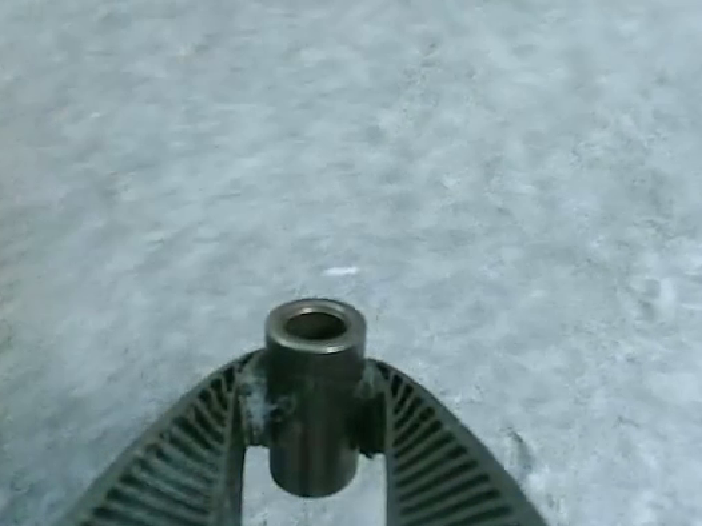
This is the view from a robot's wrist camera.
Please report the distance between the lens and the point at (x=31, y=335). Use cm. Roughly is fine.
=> Around 22 cm.
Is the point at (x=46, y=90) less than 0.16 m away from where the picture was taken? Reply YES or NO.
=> NO.
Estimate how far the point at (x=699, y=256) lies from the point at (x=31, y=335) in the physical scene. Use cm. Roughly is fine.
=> Around 24 cm.
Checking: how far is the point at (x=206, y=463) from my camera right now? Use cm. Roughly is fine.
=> Around 9 cm.
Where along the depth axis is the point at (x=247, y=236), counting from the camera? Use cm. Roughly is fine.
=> Around 23 cm.
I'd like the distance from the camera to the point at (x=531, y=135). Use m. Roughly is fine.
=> Around 0.23 m.
